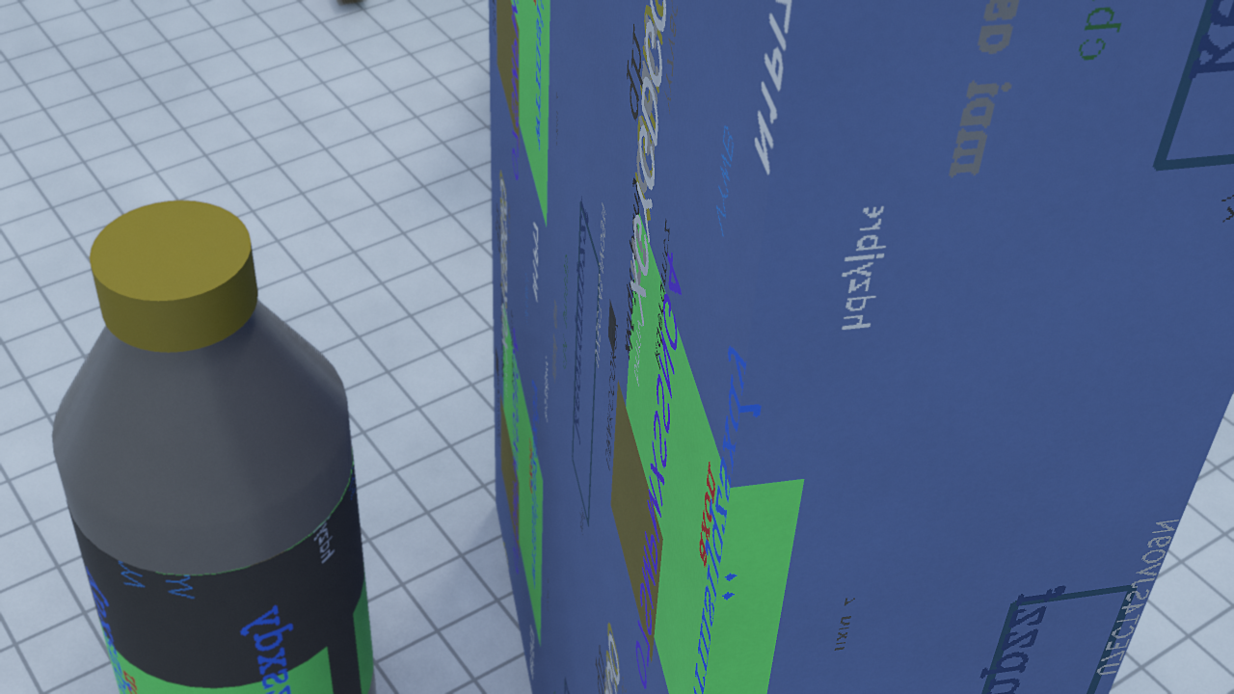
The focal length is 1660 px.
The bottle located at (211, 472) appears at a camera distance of 32.3 cm.
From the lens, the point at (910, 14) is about 14.3 cm away.
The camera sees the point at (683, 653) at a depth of 21.7 cm.
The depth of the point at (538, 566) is 37.7 cm.
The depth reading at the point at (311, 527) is 34.3 cm.
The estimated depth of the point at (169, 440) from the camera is 32.0 cm.
